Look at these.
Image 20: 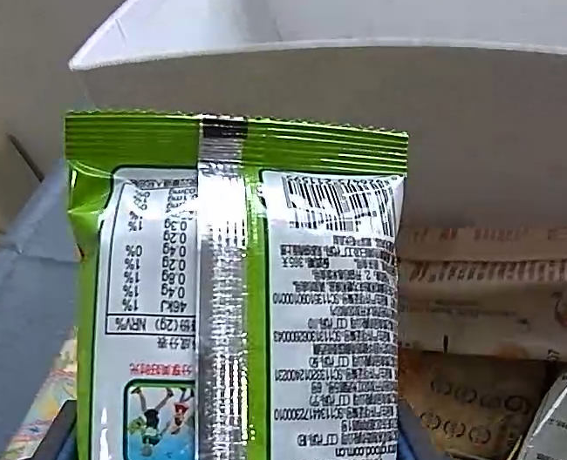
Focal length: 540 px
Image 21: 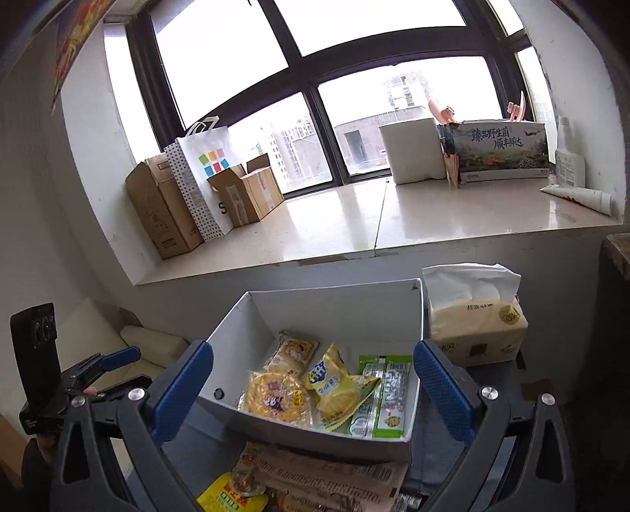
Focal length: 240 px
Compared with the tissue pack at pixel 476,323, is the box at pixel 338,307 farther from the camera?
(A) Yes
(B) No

A

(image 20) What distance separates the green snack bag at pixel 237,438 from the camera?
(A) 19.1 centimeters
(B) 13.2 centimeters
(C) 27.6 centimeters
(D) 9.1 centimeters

D

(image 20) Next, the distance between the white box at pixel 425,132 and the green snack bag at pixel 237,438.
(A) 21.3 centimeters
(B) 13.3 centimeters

B

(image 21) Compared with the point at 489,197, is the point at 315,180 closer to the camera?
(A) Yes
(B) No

B

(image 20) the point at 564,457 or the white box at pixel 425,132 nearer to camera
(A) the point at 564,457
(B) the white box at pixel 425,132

A

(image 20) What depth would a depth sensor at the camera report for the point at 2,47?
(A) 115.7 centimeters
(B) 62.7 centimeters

B

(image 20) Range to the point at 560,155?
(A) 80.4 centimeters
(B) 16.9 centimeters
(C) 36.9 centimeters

B

